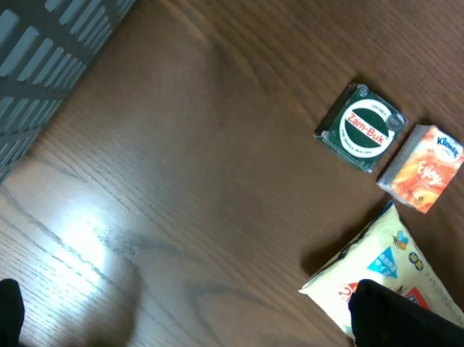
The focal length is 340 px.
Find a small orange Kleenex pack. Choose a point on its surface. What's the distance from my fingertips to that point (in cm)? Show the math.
Where the fingertips would meet: pixel (180, 300), depth ~ 9.5 cm
Small orange Kleenex pack: pixel (417, 176), depth ~ 32.9 cm
Ahead = object depth - fingertip depth = 32.9 - 9.5 = 23.4 cm
Right of the fingertips ~ 22.9 cm
Down from the fingertips ~ -3.8 cm
Distance = sqrt(ahead**2 + right**2 + down**2) = sqrt(23.4**2 + 22.9**2 + (-3.8)**2) = 33.0 cm
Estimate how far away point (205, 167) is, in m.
0.349
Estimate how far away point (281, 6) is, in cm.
32.8
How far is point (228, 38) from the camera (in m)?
0.331
